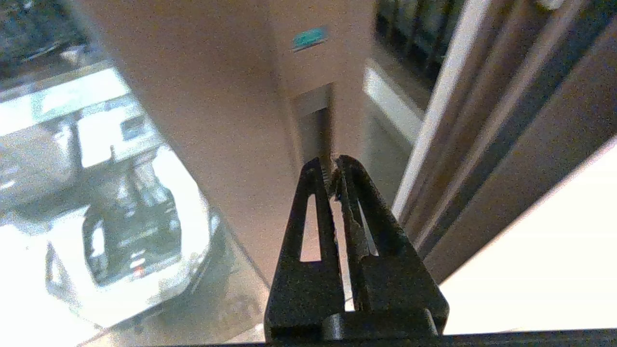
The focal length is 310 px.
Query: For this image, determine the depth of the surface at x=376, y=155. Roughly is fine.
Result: 1.17 m.
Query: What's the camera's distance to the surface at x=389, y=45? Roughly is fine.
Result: 1.08 m.
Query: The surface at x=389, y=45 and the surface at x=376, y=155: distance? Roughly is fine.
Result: 0.39 m.
